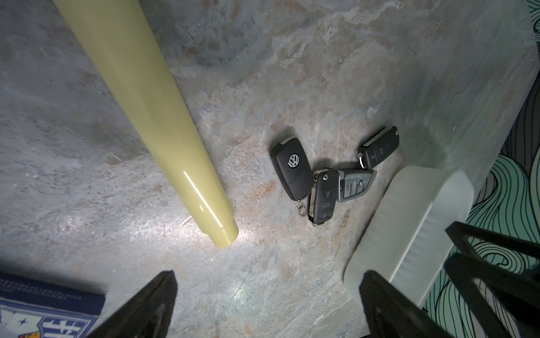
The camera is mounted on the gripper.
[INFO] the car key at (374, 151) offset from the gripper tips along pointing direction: 6.4 in
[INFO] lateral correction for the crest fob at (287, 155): Right
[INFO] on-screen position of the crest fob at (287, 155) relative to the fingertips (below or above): Above
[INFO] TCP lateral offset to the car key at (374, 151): 5.4 in right
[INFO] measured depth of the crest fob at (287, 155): 7.1 in
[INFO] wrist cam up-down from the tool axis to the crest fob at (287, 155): 0.8 in up
